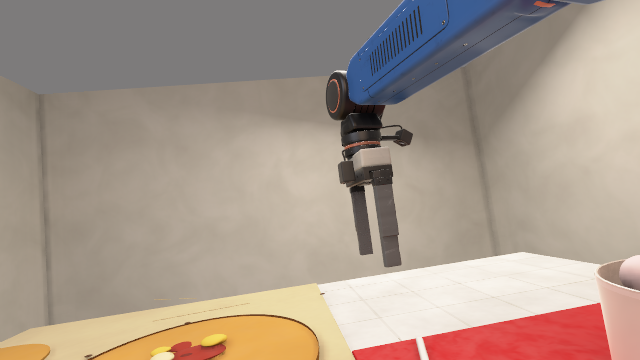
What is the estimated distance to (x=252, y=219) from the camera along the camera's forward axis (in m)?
2.698

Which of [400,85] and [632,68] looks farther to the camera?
[632,68]

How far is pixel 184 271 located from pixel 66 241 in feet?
3.159

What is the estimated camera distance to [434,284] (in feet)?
3.286

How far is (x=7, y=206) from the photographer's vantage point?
2166 millimetres

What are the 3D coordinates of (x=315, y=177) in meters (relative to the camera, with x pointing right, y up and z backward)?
(-0.041, 0.023, -2.809)

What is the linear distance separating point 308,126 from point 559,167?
6.500 feet

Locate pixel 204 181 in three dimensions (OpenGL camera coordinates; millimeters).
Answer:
(-1010, -13, -2680)

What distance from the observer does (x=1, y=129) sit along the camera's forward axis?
2.187 metres

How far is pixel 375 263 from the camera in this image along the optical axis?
9.174 ft

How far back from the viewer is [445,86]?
10.088 ft

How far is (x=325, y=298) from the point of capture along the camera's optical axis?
3.272 ft

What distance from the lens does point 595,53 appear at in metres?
1.879

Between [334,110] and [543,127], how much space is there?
2433mm

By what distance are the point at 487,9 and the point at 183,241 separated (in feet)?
9.097

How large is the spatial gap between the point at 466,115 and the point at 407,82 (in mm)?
3057

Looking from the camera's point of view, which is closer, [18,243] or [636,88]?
[636,88]

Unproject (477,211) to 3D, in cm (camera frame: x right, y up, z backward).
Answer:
(152.9, -30.6, -297.7)

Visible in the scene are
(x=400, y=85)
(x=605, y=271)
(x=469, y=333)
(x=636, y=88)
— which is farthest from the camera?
(x=636, y=88)

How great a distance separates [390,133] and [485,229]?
1309mm

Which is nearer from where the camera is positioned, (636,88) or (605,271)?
(605,271)

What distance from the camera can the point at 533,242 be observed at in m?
2.505

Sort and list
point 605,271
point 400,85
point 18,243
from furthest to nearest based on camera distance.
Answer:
point 18,243
point 605,271
point 400,85
